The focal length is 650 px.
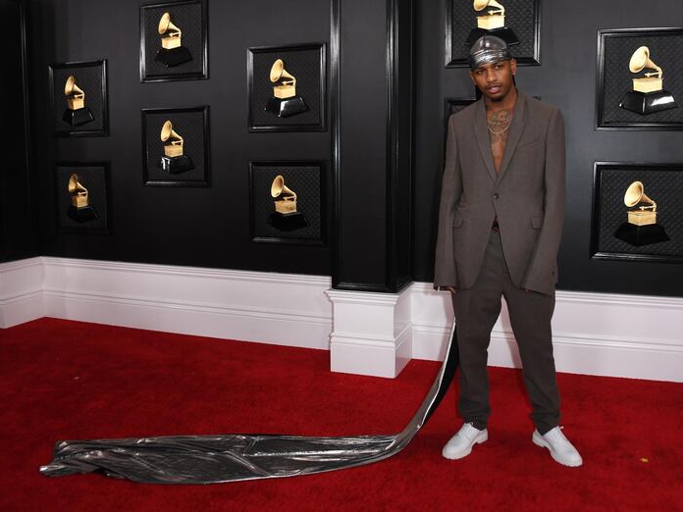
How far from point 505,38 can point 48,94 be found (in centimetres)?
323

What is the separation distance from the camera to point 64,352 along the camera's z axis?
13.3 ft

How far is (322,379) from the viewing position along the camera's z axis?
3.51 meters

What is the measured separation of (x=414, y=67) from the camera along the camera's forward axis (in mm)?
3691

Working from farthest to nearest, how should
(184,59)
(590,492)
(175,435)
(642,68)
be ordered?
(184,59)
(642,68)
(175,435)
(590,492)

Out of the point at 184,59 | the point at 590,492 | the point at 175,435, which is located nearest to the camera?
the point at 590,492

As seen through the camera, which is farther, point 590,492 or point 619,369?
point 619,369

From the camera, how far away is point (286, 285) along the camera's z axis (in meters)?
4.12

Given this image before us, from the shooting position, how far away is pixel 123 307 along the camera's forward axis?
464 centimetres

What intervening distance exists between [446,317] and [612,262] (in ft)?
3.15

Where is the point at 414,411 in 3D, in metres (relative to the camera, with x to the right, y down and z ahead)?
(0.34, 0.73, 3.06)

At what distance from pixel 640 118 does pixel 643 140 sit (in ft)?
0.39

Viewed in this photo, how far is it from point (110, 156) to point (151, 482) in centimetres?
281

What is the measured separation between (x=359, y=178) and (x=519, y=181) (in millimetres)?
1290

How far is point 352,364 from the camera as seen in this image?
11.8 ft

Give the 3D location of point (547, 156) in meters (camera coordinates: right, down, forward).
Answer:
(0.75, -0.36, 2.36)

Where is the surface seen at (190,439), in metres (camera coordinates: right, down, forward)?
(-0.62, 0.75, 2.70)

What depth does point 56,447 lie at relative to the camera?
8.69 ft

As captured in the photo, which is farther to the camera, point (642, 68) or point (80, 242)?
point (80, 242)

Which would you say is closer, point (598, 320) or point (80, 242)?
point (598, 320)

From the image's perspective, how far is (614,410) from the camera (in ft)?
9.91

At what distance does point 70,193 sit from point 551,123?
3.62 m

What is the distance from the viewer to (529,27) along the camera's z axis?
11.4 ft
